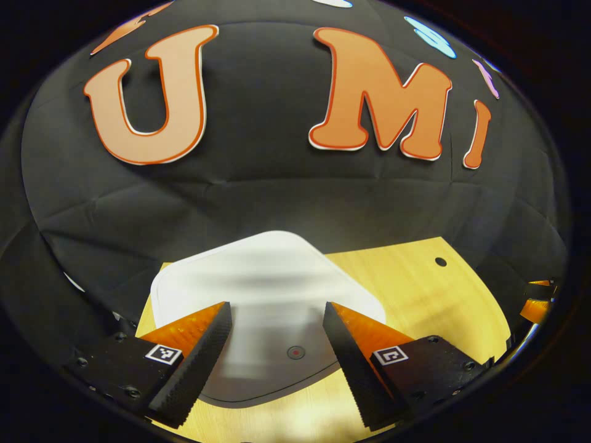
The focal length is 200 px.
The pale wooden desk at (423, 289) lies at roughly 51.1 cm from the camera.
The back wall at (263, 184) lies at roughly 38.9 cm from the camera.
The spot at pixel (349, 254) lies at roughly 66.0 cm from the camera.
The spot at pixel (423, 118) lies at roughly 31.4 cm from the camera.
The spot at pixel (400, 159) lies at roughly 39.6 cm from the camera.
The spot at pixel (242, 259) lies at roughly 24.3 cm from the camera.
